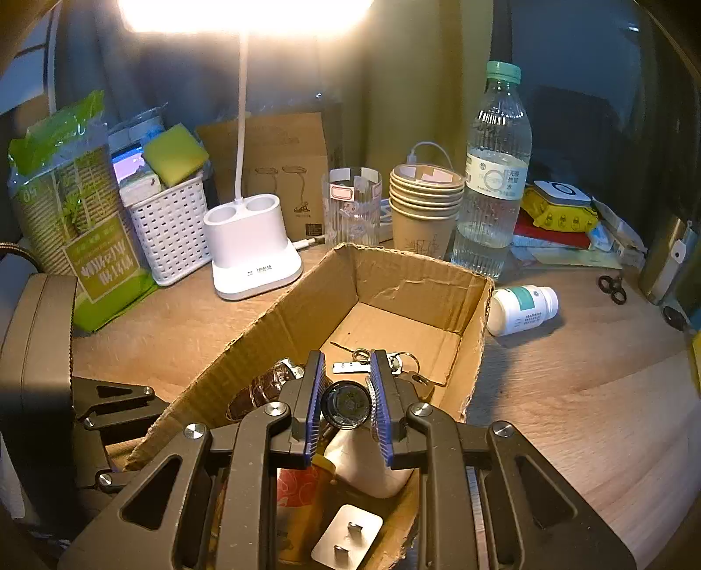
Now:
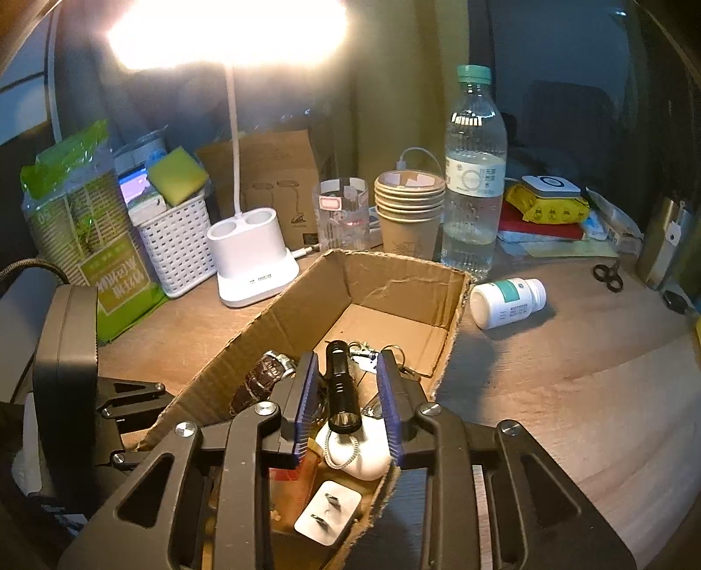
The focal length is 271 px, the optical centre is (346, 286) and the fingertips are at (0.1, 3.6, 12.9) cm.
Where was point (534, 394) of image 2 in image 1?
[545, 405]
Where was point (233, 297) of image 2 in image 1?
[229, 289]
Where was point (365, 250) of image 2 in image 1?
[377, 245]
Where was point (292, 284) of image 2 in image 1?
[300, 280]
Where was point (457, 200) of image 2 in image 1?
[476, 199]
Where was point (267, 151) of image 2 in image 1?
[273, 134]
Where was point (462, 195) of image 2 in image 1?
[482, 195]
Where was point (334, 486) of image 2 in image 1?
[352, 509]
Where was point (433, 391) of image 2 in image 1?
[464, 408]
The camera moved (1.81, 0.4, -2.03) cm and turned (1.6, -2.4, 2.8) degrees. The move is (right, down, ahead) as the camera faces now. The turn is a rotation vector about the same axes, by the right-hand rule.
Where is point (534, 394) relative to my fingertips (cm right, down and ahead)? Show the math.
Same point in image 1: (545, 405)
Lens distortion: too large to triangulate
Estimated depth ~ 17.2 cm
Right of the camera ~ 15.8 cm
Down from the camera ~ 9.0 cm
Offset = (right, down, depth) - fingertips = (15.8, 9.0, 17.2) - (0.1, 3.6, 12.9) = (15.7, 5.4, 4.3) cm
Between the fingers? no
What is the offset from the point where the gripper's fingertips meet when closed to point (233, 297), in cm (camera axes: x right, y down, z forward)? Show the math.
Same point in image 1: (229, 289)
Lens distortion: small
With the camera's turn undone = (229, 289) rotated by (-1.6, 2.4, -2.8) degrees = (243, 302)
Parallax in x = 243 - 233 = 10 px
Pixels from centre = 243 - 346 = -103 px
Depth = (focal length * move right - pixels from centre * move ahead) / parallax = (271 * 1.81 - (-103) * (-2.03)) / 10 = (490.51 - 209.09) / 10 = 281.42 / 10 = 28.1 cm
Right of the camera ~ -12.5 cm
Down from the camera ~ 1.2 cm
Offset = (right, down, depth) - fingertips = (-12.5, 1.2, 28.1) - (0.1, 3.6, 12.9) = (-12.6, -2.4, 15.2) cm
Between the fingers? no
